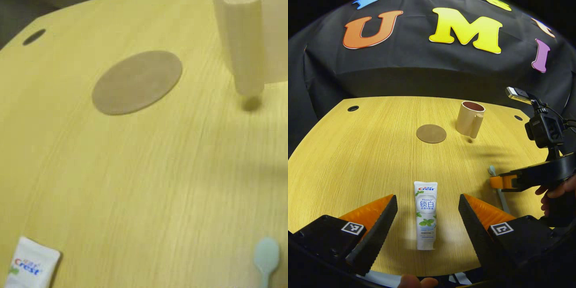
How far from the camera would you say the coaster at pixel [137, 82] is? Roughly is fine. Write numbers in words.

Twenty-eight centimetres.

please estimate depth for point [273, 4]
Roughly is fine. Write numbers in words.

Seventeen centimetres.

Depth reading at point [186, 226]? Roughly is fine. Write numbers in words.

Seventeen centimetres.

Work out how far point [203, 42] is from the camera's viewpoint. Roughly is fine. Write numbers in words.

Twenty-nine centimetres.

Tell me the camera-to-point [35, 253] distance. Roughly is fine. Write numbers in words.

Twenty centimetres.

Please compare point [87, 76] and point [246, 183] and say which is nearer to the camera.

Point [246, 183].

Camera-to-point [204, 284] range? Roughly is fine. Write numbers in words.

Fourteen centimetres.

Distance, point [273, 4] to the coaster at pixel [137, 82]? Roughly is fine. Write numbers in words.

Fifteen centimetres.

